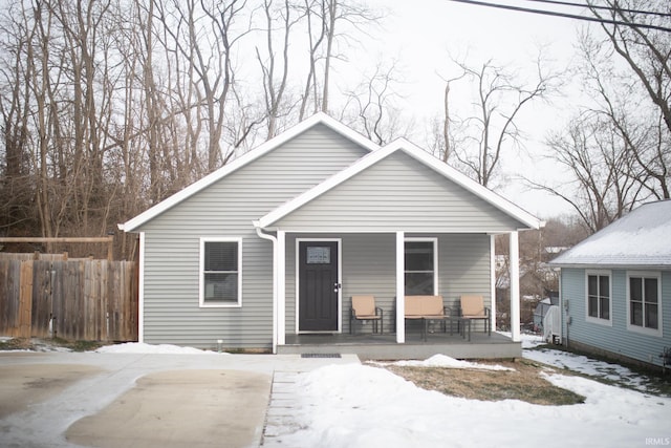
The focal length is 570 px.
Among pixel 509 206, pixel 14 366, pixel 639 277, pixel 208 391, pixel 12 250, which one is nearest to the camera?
pixel 208 391

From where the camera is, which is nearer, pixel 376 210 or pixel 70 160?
pixel 376 210

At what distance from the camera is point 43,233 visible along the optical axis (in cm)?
1783

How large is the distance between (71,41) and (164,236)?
11.2 meters

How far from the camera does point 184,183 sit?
21.3 meters

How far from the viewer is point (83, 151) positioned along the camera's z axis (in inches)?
744

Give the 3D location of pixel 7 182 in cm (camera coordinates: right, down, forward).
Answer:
(-1061, -136, 1833)

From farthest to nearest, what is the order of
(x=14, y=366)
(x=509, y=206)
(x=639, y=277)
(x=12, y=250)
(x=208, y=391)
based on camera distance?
(x=12, y=250) → (x=639, y=277) → (x=509, y=206) → (x=14, y=366) → (x=208, y=391)

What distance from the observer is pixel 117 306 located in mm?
12445

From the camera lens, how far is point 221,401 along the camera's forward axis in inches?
278

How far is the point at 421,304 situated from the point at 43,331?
825cm

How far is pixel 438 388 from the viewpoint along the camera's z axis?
7.89 metres

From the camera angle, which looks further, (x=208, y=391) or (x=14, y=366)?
(x=14, y=366)

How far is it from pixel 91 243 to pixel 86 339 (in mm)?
4921

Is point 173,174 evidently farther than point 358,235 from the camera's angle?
Yes

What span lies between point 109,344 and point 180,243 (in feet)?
8.70

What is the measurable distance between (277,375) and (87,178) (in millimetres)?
12723

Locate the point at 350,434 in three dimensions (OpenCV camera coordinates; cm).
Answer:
(15, 203, 546)

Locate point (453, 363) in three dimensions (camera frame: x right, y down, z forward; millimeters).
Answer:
(2126, 2514, 10203)

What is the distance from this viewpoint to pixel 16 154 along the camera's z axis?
18.9 metres

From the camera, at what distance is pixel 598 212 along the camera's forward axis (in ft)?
104

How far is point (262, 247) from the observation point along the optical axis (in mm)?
12547

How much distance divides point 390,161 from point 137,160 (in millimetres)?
11576
